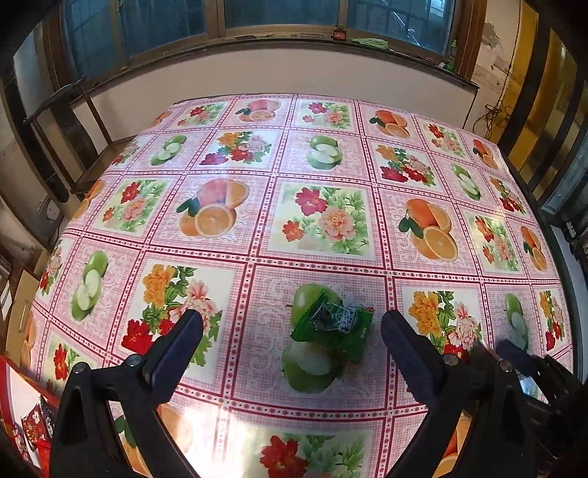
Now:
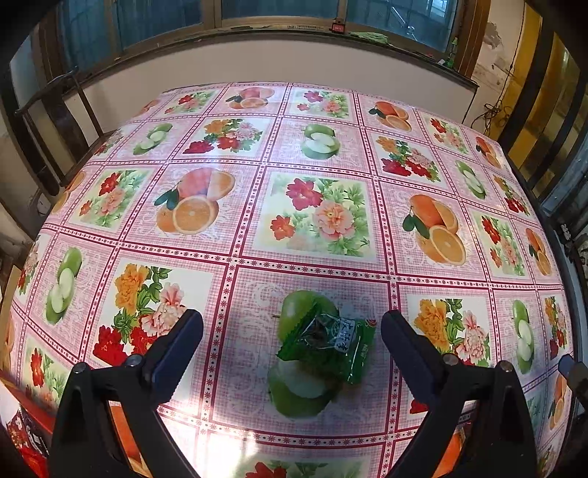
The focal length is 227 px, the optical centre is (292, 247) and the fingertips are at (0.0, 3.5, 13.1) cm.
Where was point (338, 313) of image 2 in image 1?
[341, 302]
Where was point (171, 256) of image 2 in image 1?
[196, 256]
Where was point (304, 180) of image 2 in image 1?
[311, 189]
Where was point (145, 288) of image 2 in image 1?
[172, 284]
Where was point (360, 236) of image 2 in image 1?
[360, 237]
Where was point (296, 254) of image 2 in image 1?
[305, 254]
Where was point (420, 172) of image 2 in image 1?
[416, 178]
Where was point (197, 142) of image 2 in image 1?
[211, 154]
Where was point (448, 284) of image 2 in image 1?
[440, 278]
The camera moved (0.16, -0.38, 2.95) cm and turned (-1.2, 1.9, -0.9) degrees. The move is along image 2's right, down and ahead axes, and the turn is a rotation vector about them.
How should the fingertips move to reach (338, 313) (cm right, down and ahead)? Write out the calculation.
Match in image 1: (341, 302)
Lens distortion: small
With the camera's turn undone = (341, 302) rotated by (1.2, -1.9, 0.9) degrees = (332, 297)
Disparity in y = 297 − 313 = -16 px
Pixels from centre = 297 − 247 = 50 px
Depth = (focal length × move down − pixels from centre × move ahead) ÷ disparity = (227 × (-0.38) − 50 × 2.95) ÷ (-16) = (-86.26 − 147.5) ÷ (-16) = -233.76 ÷ (-16) = 14.6 cm
Right of the camera ≈ 3.1 cm
Down from the camera ≈ 4.5 cm
Offset = (right, down, depth) − fingertips = (3.1, 4.5, 14.6) − (0.0, 3.5, 13.1) = (3.1, 1.0, 1.5) cm
Would closing now pinch that exact spot? maybe
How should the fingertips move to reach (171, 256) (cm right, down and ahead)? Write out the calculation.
Match in image 1: (196, 256)
Lens distortion: too large to triangulate
Depth ≈ 16.7 cm
Right of the camera ≈ -9.9 cm
Down from the camera ≈ 0.7 cm
Offset = (right, down, depth) − fingertips = (-9.9, 0.7, 16.7) − (0.0, 3.5, 13.1) = (-9.9, -2.8, 3.6) cm
Would closing now pinch that exact spot? no
